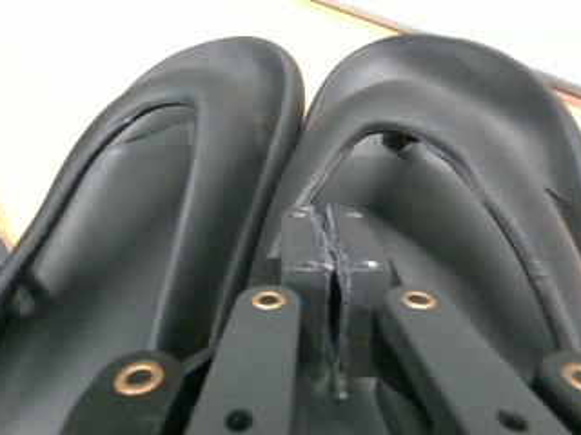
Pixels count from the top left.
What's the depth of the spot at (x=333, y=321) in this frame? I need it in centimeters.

8.2cm from the camera.

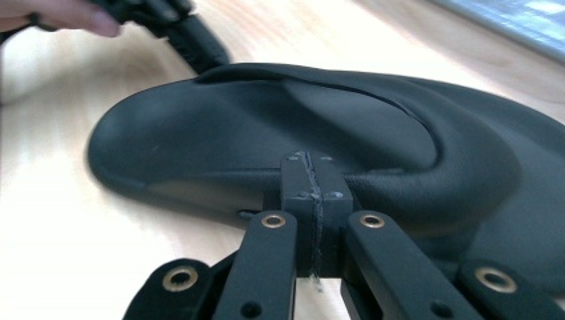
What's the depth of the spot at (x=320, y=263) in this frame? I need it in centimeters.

8.2cm from the camera.

